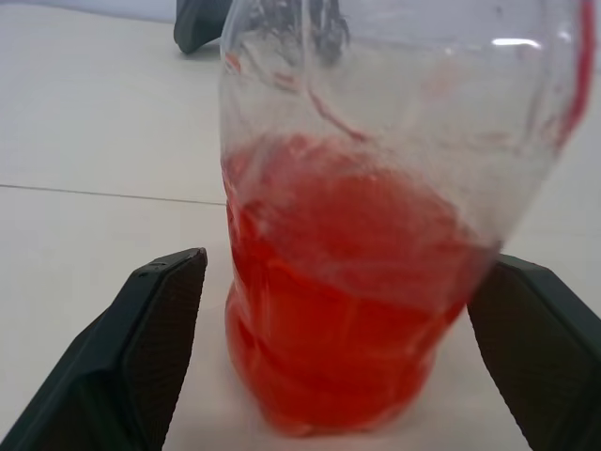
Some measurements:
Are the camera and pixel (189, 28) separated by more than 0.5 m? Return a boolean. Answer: false
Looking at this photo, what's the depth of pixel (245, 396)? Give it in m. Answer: 0.106
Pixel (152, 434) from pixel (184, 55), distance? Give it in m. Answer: 0.382
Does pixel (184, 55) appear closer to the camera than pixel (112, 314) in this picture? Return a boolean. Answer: false
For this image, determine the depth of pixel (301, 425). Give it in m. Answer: 0.101
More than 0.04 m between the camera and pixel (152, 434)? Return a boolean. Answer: true
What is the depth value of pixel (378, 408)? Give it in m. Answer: 0.097
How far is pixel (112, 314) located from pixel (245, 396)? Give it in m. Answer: 0.055
